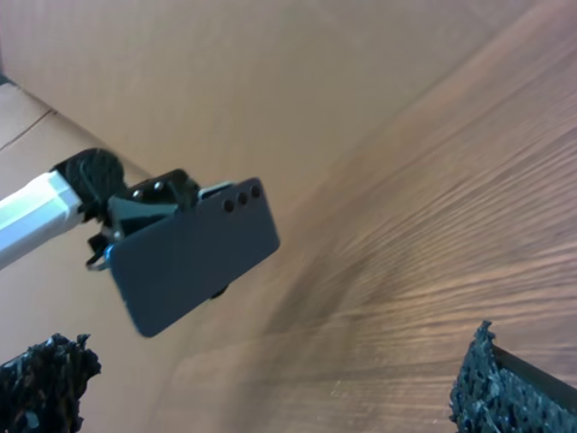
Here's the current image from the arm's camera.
Q: farther from camera: pixel x=345, y=107 than pixel x=412, y=295? Yes or no?
A: Yes.
Q: farther from camera: pixel x=47, y=304 than pixel x=373, y=215? Yes or no?
A: Yes.
Q: farther from camera: pixel x=382, y=223 than pixel x=120, y=360? Yes or no?
A: No.
Q: Does pixel x=451, y=113 lie beyond 30 cm of the camera? Yes or no?
A: Yes.
Q: What distance separates pixel x=120, y=360 from pixel x=345, y=107 (cm)?
A: 77.7 cm.
